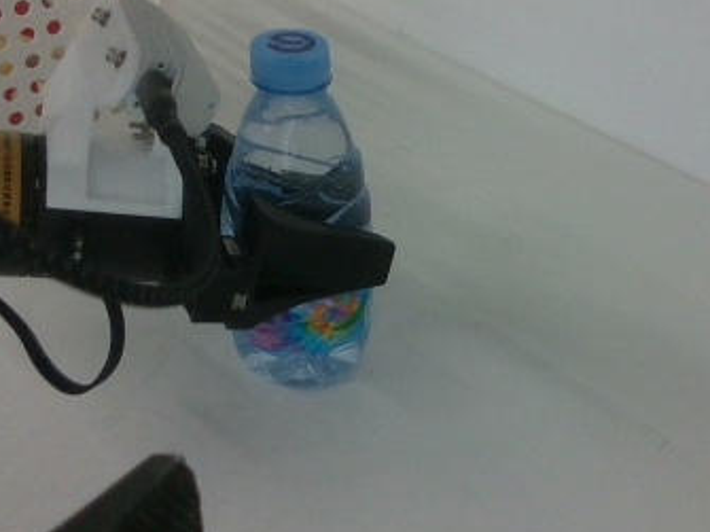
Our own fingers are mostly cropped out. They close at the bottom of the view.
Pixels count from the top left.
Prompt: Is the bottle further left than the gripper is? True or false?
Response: True.

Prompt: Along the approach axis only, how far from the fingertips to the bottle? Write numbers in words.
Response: Twenty-seven centimetres.

